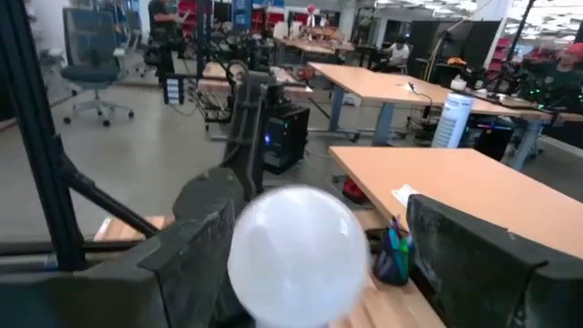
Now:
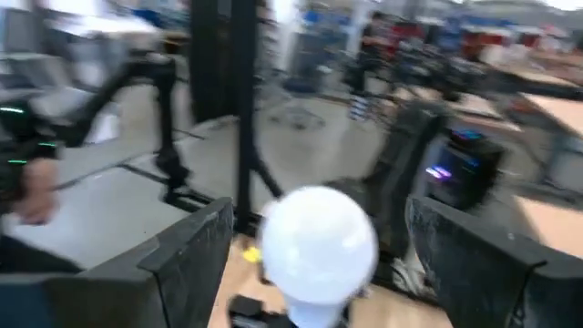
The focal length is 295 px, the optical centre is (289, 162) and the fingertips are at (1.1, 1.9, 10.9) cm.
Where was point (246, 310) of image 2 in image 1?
out of view
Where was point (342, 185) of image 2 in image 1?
[211, 178]
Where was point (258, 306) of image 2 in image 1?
out of view
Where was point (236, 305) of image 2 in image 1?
out of view
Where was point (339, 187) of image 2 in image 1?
[212, 182]
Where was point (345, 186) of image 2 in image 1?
[218, 178]
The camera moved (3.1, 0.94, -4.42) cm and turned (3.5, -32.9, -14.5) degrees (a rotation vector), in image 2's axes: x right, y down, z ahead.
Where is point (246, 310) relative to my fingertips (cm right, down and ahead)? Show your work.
Same point in image 1: out of view, so can't triangulate
Depth by eye ≈ 28.8 cm
Right of the camera ≈ -4.3 cm
Down from the camera ≈ 14.6 cm
From the fingertips = (right, down, depth) - fingertips = (-4.3, 14.6, 28.8) - (1.1, 1.9, 10.9) = (-5.4, 12.7, 17.9) cm
Would the fingertips close on that exact spot? no
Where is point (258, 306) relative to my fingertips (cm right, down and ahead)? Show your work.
Same point in image 1: out of view, so can't triangulate
Depth by eye ≈ 28.8 cm
Right of the camera ≈ -3.1 cm
Down from the camera ≈ 14.2 cm
From the fingertips = (right, down, depth) - fingertips = (-3.1, 14.2, 28.8) - (1.1, 1.9, 10.9) = (-4.2, 12.3, 17.9) cm
Would the fingertips close on that exact spot? no
